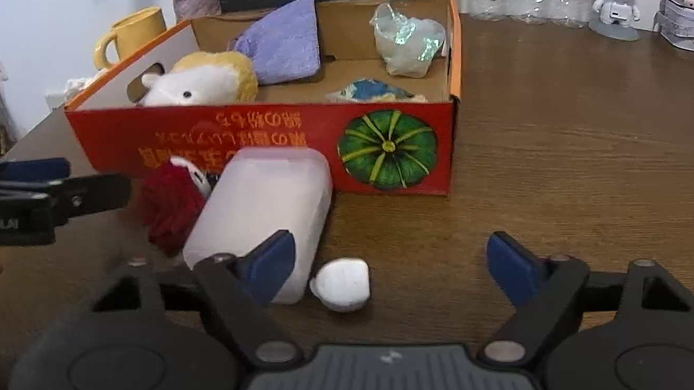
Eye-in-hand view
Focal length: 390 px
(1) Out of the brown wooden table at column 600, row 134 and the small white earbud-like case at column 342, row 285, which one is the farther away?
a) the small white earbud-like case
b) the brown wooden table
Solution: b) the brown wooden table
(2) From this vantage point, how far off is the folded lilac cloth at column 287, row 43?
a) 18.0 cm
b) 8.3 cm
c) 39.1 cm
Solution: c) 39.1 cm
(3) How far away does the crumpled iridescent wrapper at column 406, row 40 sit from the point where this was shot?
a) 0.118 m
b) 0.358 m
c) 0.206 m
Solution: b) 0.358 m
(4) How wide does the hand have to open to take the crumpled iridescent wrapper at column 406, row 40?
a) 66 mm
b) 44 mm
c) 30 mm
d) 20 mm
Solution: a) 66 mm
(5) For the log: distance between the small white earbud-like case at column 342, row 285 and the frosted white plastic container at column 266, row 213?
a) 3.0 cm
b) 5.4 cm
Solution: b) 5.4 cm
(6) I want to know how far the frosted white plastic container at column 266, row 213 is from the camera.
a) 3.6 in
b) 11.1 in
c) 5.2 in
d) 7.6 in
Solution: d) 7.6 in
